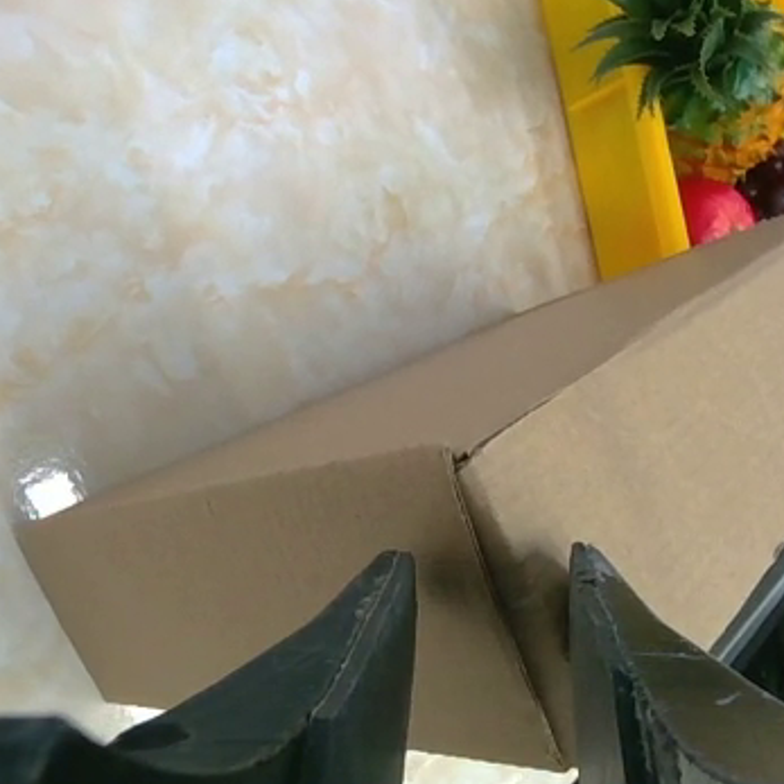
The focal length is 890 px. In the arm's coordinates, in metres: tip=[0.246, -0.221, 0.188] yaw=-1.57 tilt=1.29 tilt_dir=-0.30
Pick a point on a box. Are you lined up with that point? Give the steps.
Box: pixel (663, 416)
Spot straight below the gripper: (487, 571)
Offset right in the picture ≈ 0.045 m
Offset up in the picture ≈ 0.036 m
Picture right, in the arm's axes = (cos(yaw), sin(yaw)) = (cos(-1.57), sin(-1.57)) = (0.001, -1.000)
Picture up, in the arm's axes = (-sin(yaw), cos(yaw)) = (1.000, 0.001)
Move = offset right × picture right + offset up × picture up = 0.045 × (0.001, -1.000) + 0.036 × (1.000, 0.001) = (0.036, -0.045) m
Goal = tip + move = (0.246, -0.221) + (0.036, -0.045) = (0.282, -0.266) m
Distance to move = √(0.036² + (-0.045)²) = 0.058 m
Lined up (within 0.02 m)? 0.058 ≥ 0.02, so no
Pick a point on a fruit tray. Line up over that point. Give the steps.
Fruit tray: pixel (622, 152)
Spot straight below the gripper: (487, 571)
Offset right in the picture ≈ 0.231 m
Offset up in the picture ≈ 0.268 m
Picture right, in the arm's axes = (cos(yaw), sin(yaw)) = (cos(-1.57), sin(-1.57)) = (0.001, -1.000)
Picture up, in the arm's axes = (-sin(yaw), cos(yaw)) = (1.000, 0.001)
Move = offset right × picture right + offset up × picture up = 0.231 × (0.001, -1.000) + 0.268 × (1.000, 0.001) = (0.268, -0.231) m
Goal = tip + move = (0.246, -0.221) + (0.268, -0.231) = (0.514, -0.452) m
Distance to move = √(0.268² + (-0.231)²) = 0.354 m
Lined up to begin with (within 0.02 m)? 0.354 ≥ 0.02, so no
